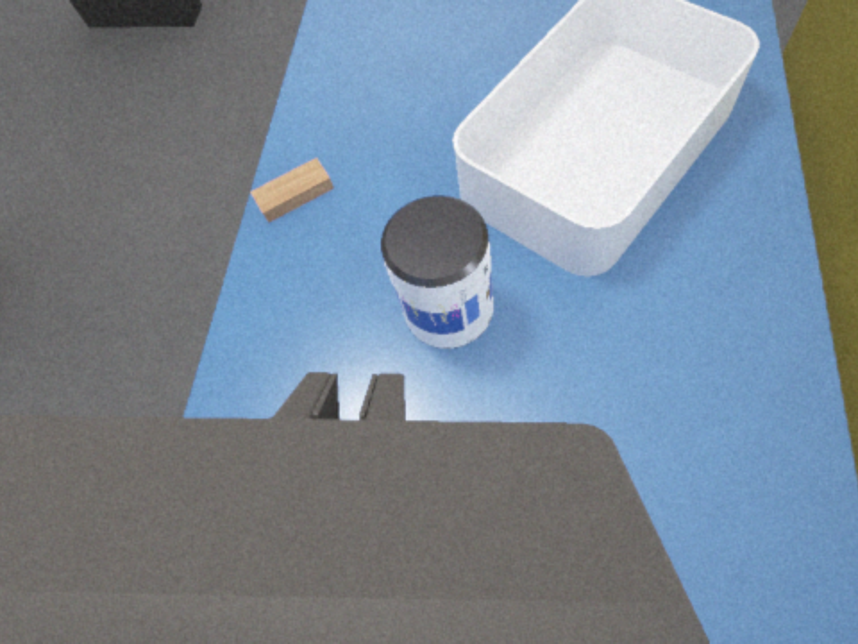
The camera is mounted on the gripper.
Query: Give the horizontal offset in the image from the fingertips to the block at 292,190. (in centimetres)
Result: Left by 12.7 cm.
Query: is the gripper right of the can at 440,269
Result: No.
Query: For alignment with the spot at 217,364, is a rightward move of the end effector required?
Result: No.
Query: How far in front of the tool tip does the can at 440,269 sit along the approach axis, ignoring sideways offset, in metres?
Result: Around 0.250 m.
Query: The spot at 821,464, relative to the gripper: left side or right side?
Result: Right.
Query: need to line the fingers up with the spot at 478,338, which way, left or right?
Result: Right.
